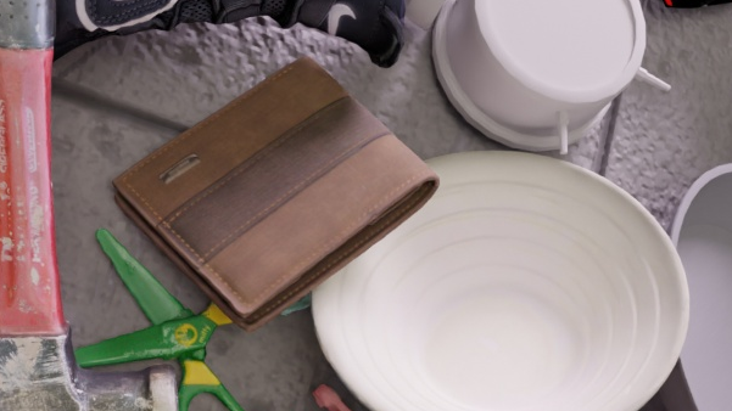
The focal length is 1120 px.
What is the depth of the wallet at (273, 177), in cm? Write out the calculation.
Endpoints: (176, 266), (375, 115)
Real size: about 11.7 cm
Size in pixels = sqrt((375 - 176)^2 + (266 - 115)^2) = 250 px
Distance from the camera = focal length * real size / size in pixels = 1120 * 11.7 / 250 = 52.4 cm
